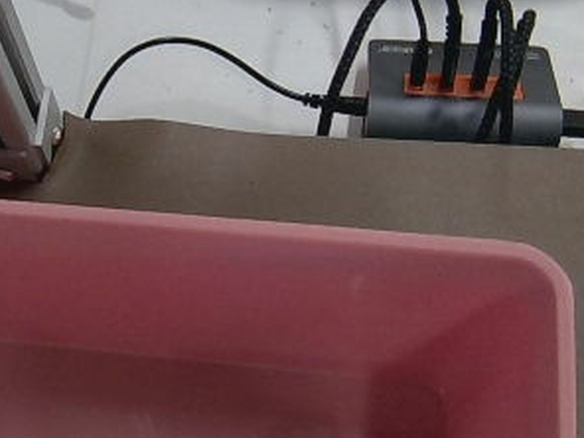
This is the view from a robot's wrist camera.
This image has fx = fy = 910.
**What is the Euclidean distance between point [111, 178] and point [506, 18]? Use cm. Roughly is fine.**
approx 18 cm

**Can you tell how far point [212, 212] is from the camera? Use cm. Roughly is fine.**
I'd estimate 36 cm.

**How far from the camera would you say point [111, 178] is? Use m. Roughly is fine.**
Roughly 0.36 m.

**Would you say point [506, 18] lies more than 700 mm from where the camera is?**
No.

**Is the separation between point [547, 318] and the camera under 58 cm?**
Yes.

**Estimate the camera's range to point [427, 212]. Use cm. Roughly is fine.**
It's about 36 cm away.

